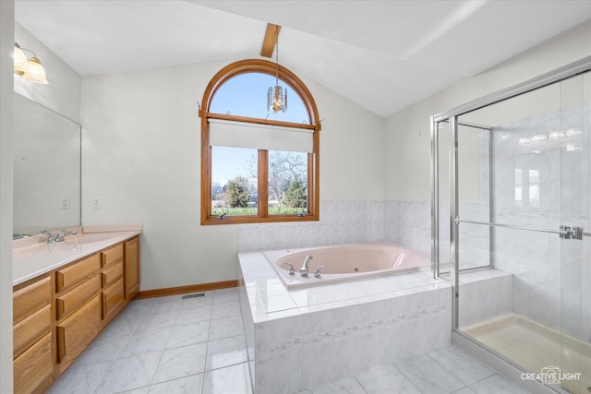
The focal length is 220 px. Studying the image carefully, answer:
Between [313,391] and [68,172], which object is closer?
[313,391]

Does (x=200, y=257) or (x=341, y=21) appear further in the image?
(x=200, y=257)

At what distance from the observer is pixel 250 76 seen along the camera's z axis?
289cm

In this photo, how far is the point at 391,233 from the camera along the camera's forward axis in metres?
3.11

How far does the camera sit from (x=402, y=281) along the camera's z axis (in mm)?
1757

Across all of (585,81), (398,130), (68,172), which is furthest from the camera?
(398,130)

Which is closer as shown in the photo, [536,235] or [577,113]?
[577,113]

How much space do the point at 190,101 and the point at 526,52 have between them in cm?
313

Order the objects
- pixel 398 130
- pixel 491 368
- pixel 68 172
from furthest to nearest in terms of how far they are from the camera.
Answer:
pixel 398 130 → pixel 68 172 → pixel 491 368

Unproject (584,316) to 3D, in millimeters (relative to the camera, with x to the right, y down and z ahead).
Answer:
(1672, 688, 1274)

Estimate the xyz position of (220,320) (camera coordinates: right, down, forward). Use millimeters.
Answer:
(-688, 1130, 2016)

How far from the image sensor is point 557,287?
1461mm

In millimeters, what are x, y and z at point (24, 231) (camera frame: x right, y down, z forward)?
(-2005, 253, 1632)

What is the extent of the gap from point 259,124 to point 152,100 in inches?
46.6

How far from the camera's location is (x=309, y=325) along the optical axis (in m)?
1.30

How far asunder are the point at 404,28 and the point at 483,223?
4.98 ft

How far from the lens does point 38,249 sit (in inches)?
61.4

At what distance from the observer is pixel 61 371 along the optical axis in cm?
129

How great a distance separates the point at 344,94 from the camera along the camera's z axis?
10.0 ft

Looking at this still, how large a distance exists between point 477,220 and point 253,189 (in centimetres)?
234

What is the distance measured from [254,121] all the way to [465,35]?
2.11 m

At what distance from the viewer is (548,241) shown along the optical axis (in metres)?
1.51

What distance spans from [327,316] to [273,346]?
0.35 metres
